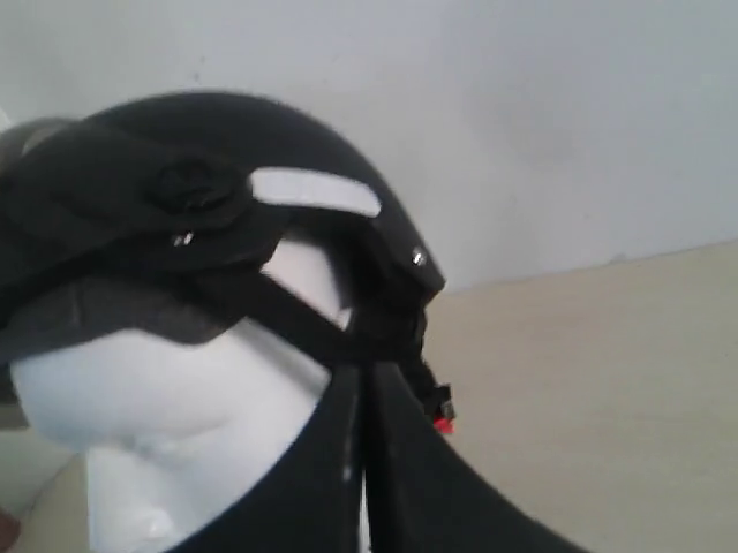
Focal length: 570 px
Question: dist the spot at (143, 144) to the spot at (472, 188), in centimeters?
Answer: roughly 48.2 centimeters

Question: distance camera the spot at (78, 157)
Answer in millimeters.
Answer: Maybe 228 millimeters.

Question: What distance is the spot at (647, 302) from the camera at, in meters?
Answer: Approximately 0.570 meters.

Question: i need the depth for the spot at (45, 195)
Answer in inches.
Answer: That's 8.6 inches.

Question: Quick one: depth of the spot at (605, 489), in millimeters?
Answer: That's 422 millimeters.

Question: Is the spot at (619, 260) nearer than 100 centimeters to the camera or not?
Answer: Yes.

